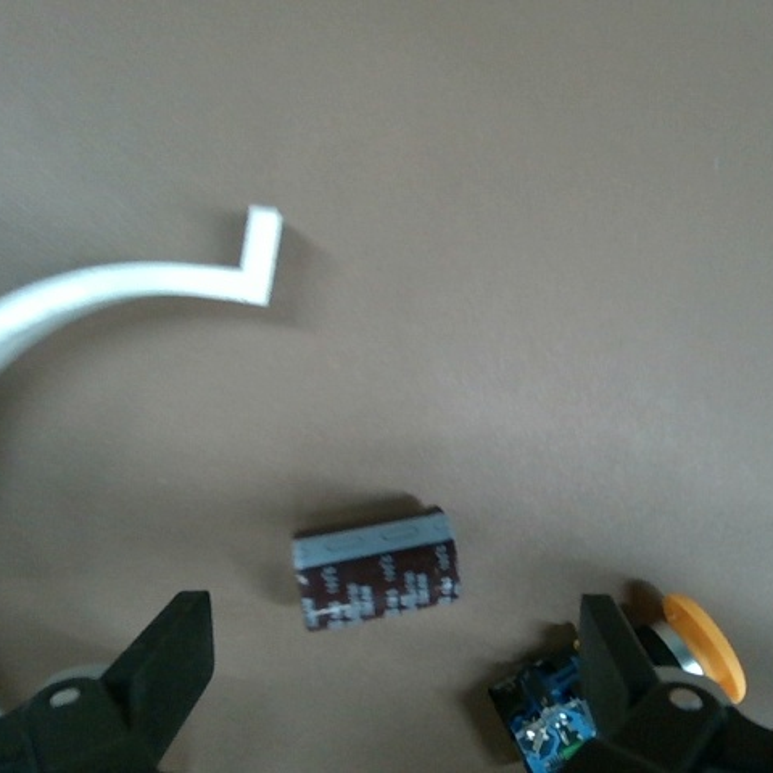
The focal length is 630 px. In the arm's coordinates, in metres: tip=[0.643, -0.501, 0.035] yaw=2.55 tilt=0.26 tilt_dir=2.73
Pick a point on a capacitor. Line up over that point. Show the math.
Capacitor: pixel (377, 569)
Going straight down, the gripper lands at: (385, 607)
Error right in the picture ≈ -0.002 m
Error up in the picture ≈ 0.012 m
Picture right, in the arm's axes = (cos(yaw), sin(yaw)) = (cos(2.55), sin(2.55)) = (-0.830, 0.558)
Picture up, in the arm's axes = (-sin(yaw), cos(yaw)) = (-0.558, -0.830)
Move = error right × picture right + error up × picture up = -0.002 × (-0.830, 0.558) + 0.012 × (-0.558, -0.830) = (-0.005, -0.011) m
Target = tip + move = (0.643, -0.501) + (-0.005, -0.011) = (0.638, -0.512) m
Length of the move = √((-0.005)² + (-0.011)²) = 0.012 m
Lined up before moving (within 0.02 m)? 0.012 < 0.02, so yes
